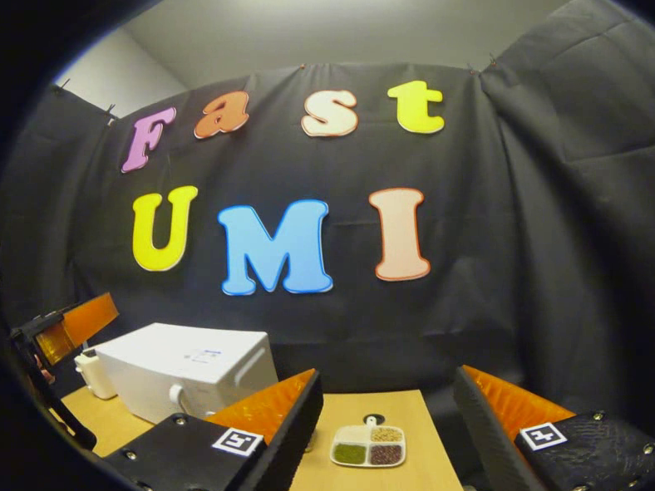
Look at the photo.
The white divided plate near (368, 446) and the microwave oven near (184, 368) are 40.4 centimetres apart.
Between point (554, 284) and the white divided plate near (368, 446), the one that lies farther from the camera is point (554, 284).
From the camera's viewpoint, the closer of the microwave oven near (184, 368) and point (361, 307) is the microwave oven near (184, 368).
